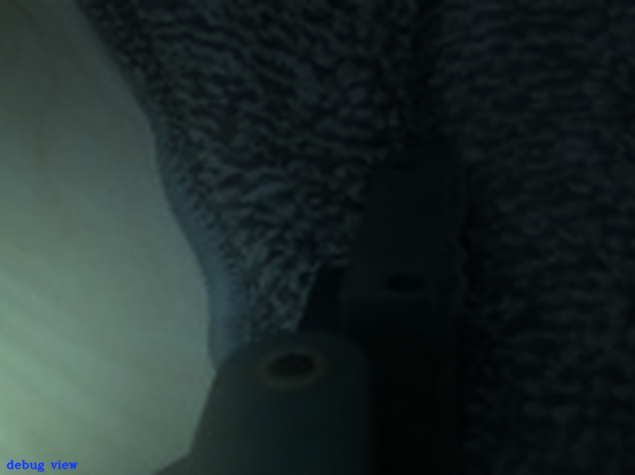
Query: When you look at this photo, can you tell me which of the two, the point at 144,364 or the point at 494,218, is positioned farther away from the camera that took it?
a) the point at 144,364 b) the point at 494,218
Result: a
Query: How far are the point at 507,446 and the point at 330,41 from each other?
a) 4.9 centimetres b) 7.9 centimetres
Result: a
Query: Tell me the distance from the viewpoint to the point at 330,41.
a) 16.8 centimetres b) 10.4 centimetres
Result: b
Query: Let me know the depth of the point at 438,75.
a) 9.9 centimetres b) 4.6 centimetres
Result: a
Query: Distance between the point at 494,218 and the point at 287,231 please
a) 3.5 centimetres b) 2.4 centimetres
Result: b
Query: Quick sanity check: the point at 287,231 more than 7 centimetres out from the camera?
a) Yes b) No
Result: a
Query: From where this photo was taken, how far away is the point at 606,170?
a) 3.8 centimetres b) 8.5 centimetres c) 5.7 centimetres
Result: b
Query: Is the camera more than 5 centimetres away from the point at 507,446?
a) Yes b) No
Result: a
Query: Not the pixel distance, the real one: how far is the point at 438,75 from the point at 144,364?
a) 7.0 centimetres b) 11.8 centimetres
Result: a
